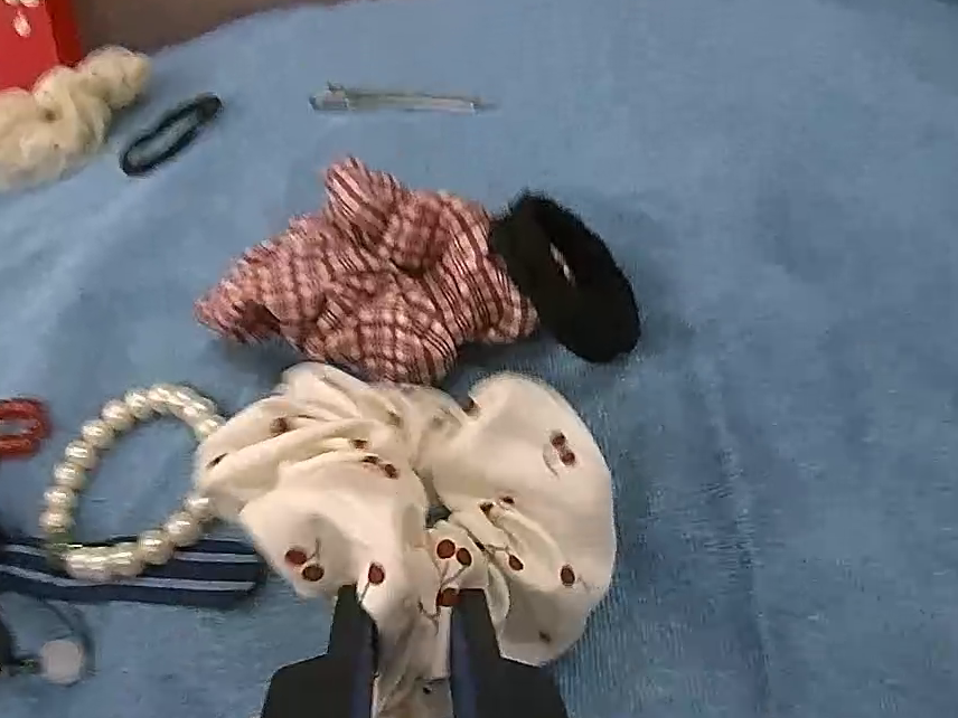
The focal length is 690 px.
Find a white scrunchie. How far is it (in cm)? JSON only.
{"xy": [330, 471], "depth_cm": 12.9}
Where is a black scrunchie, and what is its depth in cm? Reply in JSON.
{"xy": [584, 305], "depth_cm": 17.3}
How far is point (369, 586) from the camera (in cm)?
11.6
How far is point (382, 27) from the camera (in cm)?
34.9
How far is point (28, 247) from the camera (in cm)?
28.4
